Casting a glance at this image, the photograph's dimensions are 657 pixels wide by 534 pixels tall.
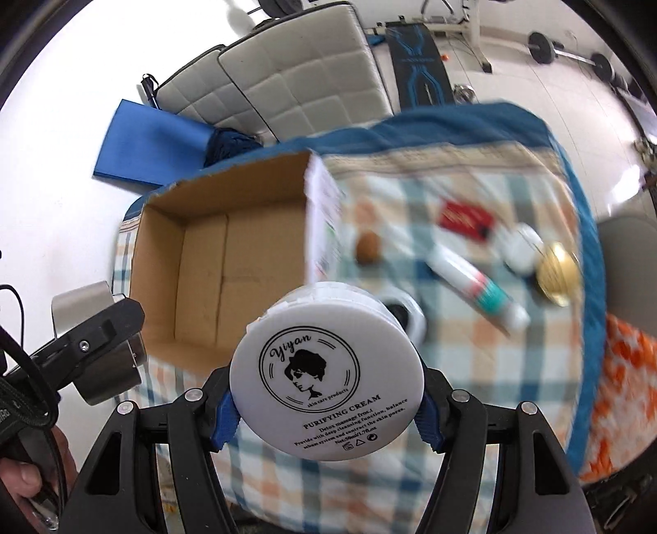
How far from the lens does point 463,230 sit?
0.809ft

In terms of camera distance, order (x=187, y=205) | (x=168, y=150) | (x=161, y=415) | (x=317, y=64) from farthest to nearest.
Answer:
(x=168, y=150) → (x=317, y=64) → (x=187, y=205) → (x=161, y=415)

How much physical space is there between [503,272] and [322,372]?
0.817 feet

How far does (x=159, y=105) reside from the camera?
2.079ft

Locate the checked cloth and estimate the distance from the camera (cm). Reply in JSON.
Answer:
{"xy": [493, 370], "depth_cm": 21.9}

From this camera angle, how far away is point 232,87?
60.1 cm

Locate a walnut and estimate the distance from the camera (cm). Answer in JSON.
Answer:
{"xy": [368, 249], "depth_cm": 29.0}

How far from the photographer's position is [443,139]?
0.827ft

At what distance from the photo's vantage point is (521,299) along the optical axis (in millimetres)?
217

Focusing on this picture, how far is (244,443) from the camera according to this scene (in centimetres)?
30.9

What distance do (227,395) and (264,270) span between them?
26.7 centimetres

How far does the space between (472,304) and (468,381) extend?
85 mm

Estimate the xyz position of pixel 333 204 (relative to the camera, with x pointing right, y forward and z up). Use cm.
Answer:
(0.8, 28.0, 8.4)

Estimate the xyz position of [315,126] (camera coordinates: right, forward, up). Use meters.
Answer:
(-0.033, 0.693, 0.476)

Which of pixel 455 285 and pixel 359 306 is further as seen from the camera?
pixel 455 285

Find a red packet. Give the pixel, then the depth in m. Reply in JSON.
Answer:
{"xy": [466, 218], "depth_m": 0.242}

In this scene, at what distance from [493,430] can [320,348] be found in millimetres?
65

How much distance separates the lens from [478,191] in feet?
0.769

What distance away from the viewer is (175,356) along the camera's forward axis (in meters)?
0.307

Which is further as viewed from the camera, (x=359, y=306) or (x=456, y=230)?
(x=456, y=230)

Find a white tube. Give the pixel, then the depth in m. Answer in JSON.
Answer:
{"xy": [478, 286], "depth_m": 0.228}

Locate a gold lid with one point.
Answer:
[557,273]
